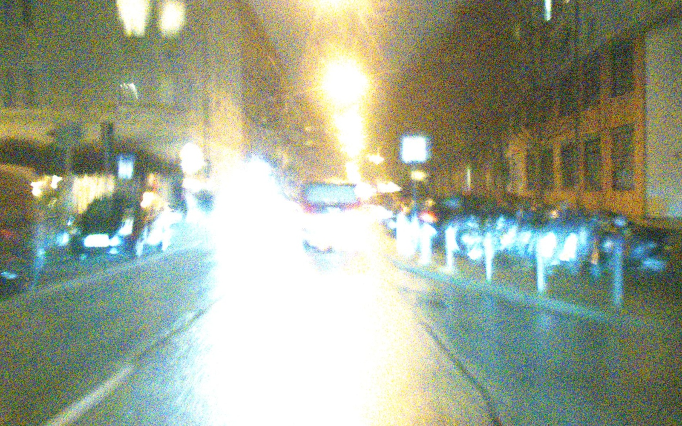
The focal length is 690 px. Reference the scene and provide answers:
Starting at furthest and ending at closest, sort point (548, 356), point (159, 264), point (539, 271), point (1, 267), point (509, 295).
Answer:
point (159, 264) → point (539, 271) → point (509, 295) → point (1, 267) → point (548, 356)

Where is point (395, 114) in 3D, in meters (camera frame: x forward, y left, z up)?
(18.49, -1.48, 2.54)

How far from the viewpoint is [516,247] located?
15833 mm

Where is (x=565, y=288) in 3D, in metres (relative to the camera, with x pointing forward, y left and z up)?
(10.66, -3.49, -1.11)

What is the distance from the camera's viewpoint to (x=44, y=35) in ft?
109

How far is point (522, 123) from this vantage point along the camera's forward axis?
28.7 meters

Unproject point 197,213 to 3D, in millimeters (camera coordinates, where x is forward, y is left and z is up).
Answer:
(34810, 7266, -7)

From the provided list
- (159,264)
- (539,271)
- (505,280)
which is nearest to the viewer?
(505,280)

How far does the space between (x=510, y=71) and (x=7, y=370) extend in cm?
2364

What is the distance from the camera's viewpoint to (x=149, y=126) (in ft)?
107

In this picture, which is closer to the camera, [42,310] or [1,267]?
[42,310]

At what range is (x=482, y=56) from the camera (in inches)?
1083

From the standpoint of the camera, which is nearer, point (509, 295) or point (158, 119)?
point (509, 295)

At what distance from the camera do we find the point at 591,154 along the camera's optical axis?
1291 inches

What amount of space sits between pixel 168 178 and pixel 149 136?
2.57m

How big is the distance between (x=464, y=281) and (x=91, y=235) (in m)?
9.04

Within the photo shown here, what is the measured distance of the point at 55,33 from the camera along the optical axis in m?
33.1

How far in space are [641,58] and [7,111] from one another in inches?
1126

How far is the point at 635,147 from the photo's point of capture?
26745 millimetres

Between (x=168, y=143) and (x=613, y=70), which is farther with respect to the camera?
(x=168, y=143)

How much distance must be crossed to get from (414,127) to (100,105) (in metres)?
20.2

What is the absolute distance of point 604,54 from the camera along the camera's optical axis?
29539 mm

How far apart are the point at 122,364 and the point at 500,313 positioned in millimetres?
5048
